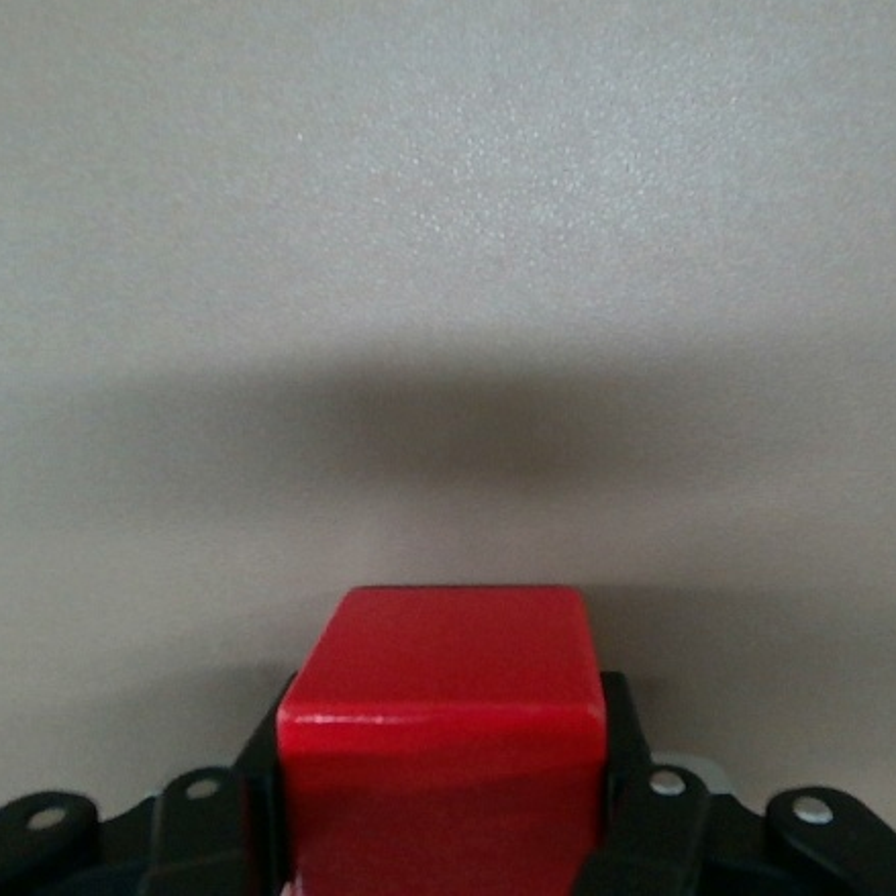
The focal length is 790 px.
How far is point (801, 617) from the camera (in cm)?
16.3
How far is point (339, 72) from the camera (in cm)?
14.7
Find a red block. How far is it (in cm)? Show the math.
Pixel: (441, 721)
Endpoints: (280, 741), (605, 741)
Size in pixels = 605 - 280 = 325 px
Actual size ~ 4.9 cm
Depth = focal length * actual size / size in pixels = 790 * 4.9 / 325 = 11.9 cm
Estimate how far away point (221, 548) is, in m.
0.162
